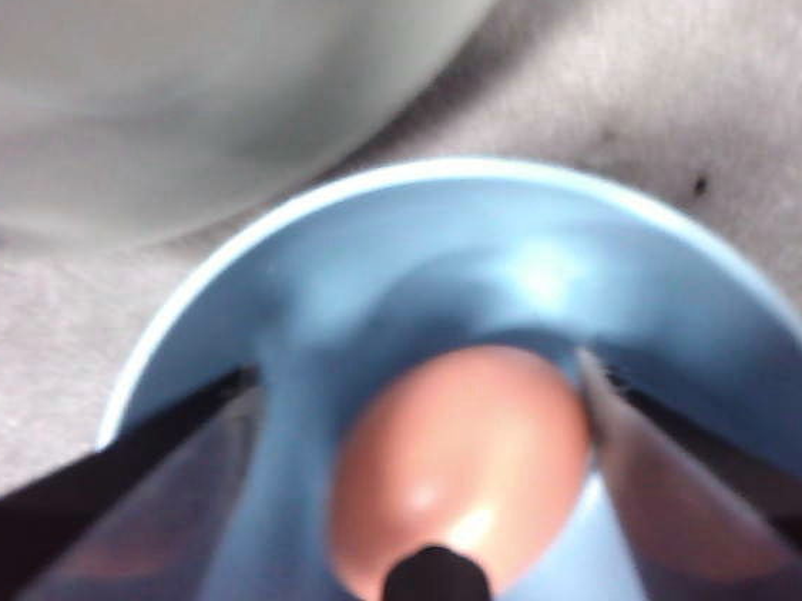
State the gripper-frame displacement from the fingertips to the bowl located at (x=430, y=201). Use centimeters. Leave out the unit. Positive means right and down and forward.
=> (0.1, -4.3, -1.3)
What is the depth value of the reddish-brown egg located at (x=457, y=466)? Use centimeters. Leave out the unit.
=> 11.2
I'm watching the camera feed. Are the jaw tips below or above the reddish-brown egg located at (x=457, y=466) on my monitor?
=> above
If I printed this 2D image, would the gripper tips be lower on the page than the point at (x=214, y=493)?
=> no
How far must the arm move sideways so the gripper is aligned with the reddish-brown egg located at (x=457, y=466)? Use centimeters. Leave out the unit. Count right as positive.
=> 0.6
